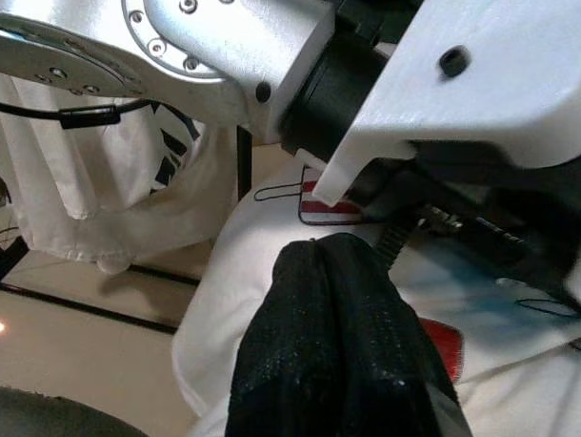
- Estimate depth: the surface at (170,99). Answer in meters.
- The depth is 0.144 meters.
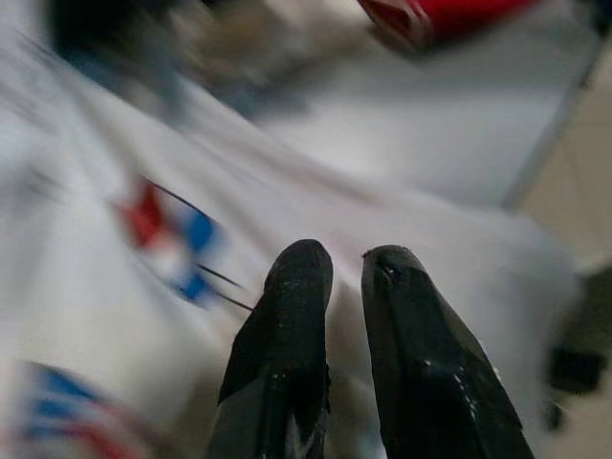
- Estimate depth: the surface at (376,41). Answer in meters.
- The depth is 0.225 meters.
